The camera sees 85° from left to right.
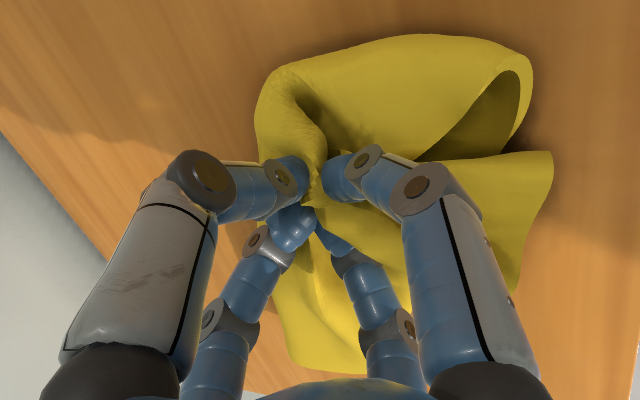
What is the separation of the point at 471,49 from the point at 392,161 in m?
0.038

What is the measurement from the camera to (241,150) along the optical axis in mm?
170

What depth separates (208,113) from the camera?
0.537 ft

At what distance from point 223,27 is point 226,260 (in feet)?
0.465

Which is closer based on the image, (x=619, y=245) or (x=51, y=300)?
(x=619, y=245)

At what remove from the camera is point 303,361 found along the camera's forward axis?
203 mm

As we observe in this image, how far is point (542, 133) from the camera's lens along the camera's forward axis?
119 mm

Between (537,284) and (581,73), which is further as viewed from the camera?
(537,284)

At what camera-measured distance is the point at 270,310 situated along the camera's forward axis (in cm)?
24.4

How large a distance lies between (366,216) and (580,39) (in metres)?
0.081

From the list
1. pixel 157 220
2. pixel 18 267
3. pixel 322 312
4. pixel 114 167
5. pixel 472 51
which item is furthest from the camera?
pixel 18 267

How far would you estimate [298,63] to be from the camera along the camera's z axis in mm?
111

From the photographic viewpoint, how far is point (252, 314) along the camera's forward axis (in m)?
0.108

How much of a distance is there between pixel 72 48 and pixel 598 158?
0.228m

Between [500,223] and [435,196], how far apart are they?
0.060 metres

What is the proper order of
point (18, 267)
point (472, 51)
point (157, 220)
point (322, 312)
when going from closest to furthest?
point (157, 220), point (472, 51), point (322, 312), point (18, 267)

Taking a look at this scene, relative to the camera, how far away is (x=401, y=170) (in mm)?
84

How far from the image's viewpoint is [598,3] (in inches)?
3.78

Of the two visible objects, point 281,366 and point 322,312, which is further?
point 281,366

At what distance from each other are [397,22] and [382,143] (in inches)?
1.57

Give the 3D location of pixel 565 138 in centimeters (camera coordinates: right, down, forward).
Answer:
(8.3, -2.1, 11.8)

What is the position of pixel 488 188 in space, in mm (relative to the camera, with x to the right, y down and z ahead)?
(54, -4, 111)

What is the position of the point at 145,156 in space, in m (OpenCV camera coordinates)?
(-0.098, -0.024, 0.196)
